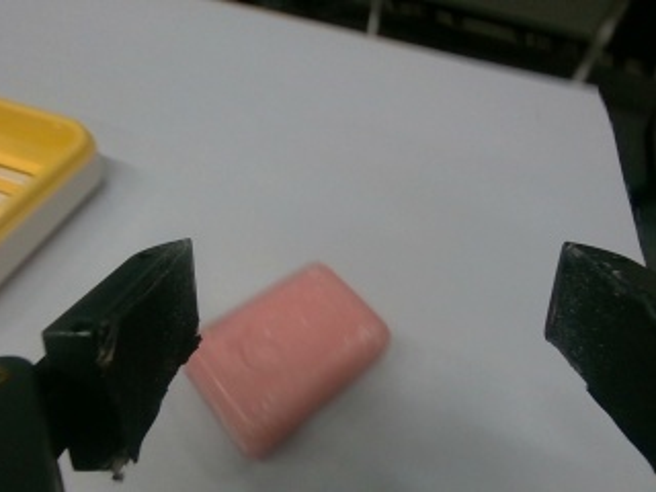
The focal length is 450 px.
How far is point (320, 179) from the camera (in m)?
0.29
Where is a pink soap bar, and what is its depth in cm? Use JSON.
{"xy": [288, 349], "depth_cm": 17.7}
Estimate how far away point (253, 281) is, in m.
0.23
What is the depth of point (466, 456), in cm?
18.8
